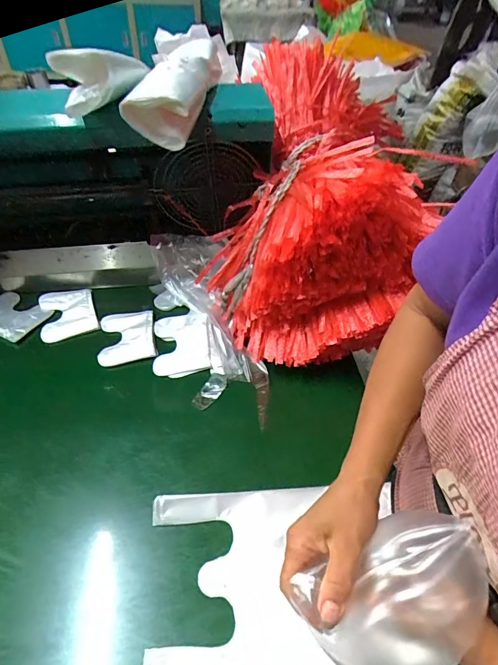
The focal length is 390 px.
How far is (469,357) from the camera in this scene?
25.7cm

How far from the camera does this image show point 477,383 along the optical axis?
0.25m

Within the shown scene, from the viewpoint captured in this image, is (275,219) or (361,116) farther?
(361,116)

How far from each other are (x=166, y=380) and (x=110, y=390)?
0.09m

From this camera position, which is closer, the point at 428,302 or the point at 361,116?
the point at 428,302

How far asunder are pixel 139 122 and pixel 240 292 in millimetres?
278

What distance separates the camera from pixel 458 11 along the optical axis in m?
1.49

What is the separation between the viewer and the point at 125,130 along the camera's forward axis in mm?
569

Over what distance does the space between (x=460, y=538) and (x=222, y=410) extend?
1.287 feet

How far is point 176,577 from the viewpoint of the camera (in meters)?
0.46

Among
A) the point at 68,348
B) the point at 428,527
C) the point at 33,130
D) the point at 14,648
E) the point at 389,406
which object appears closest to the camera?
the point at 428,527

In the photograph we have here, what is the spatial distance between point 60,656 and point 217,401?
0.35m

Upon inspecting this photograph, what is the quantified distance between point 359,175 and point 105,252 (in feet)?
1.63

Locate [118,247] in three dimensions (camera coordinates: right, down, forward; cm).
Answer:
(-25.2, -16.5, 74.7)

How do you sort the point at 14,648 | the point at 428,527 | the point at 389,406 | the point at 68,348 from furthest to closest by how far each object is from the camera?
the point at 68,348, the point at 14,648, the point at 389,406, the point at 428,527

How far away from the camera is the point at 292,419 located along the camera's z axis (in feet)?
1.97

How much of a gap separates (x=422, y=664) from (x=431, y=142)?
192.0 centimetres

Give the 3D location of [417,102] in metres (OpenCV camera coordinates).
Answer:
(0.751, -1.024, 1.716)

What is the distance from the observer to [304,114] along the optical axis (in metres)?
0.68

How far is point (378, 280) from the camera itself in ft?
1.75

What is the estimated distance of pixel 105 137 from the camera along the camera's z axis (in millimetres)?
565

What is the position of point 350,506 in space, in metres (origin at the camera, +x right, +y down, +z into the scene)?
(0.084, 0.145, 0.322)

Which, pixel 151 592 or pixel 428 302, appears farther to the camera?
pixel 151 592
